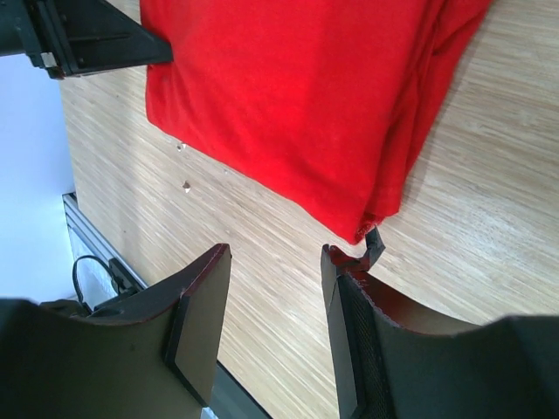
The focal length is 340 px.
so is the red cloth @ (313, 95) left of the tool tip or what
[a] Yes
[b] No
Answer: b
Tell me the along-axis distance from the gripper's tips to the red cloth.
[a] 9.9cm
[b] 5.1cm
Answer: a
